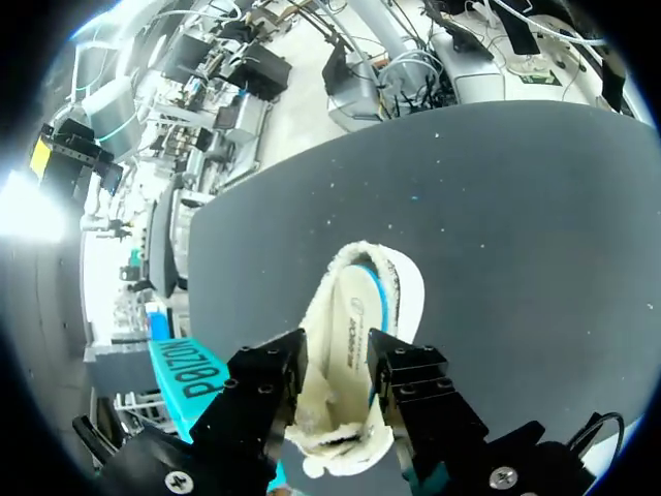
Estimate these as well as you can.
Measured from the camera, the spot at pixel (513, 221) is 12.9 cm away.
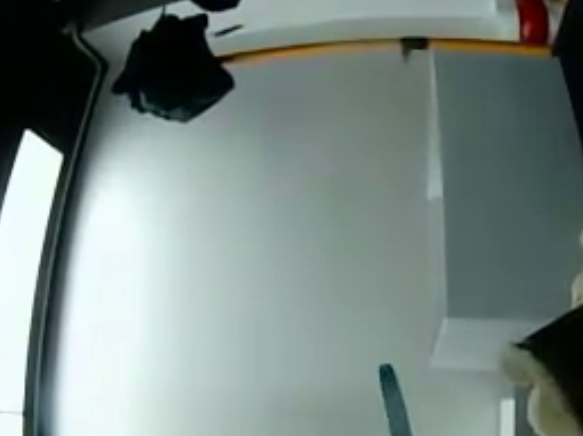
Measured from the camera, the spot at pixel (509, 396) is 143.2 cm away.
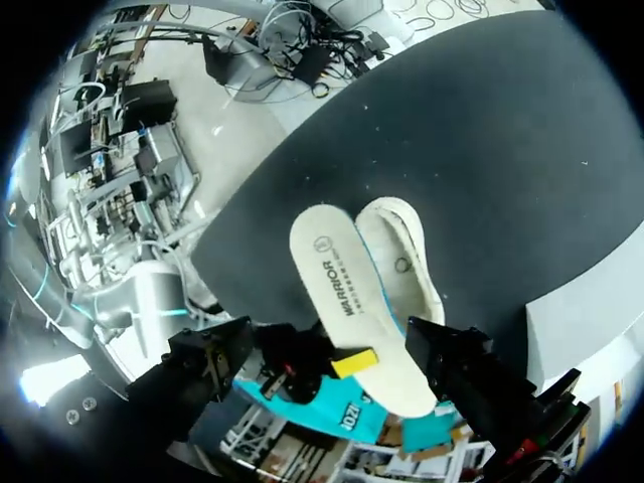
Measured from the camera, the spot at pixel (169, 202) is 179.8 cm away.
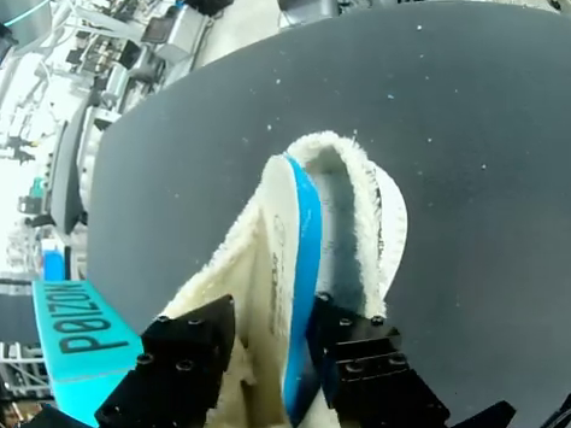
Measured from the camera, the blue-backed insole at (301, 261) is 8.8 cm away.
